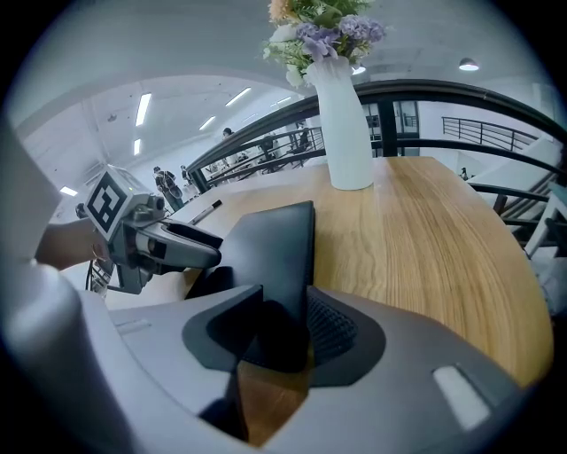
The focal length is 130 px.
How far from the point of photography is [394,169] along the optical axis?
258 mm

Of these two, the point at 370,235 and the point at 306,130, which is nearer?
the point at 370,235

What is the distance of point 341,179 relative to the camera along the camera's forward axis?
24.6 centimetres

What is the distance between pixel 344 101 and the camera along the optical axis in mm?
164

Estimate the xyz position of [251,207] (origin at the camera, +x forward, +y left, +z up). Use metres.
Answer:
(0.329, 0.083, 0.034)

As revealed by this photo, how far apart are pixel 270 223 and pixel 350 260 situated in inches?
4.09

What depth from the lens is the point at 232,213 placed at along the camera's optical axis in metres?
0.340

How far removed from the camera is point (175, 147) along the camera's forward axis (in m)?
4.197

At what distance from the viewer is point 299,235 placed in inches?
5.59

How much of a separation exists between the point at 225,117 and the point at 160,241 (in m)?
6.383

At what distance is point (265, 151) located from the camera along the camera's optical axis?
2062 mm

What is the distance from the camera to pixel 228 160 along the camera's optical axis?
2.970 metres

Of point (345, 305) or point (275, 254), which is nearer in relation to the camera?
point (345, 305)

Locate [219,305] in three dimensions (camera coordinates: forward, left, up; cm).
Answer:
(6.2, 3.6, -4.6)

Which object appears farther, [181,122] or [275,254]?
[181,122]

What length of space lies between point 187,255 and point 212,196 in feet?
1.968

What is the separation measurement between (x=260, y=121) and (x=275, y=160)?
22.3 centimetres

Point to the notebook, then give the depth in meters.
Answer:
(275, 239), 0.148 meters
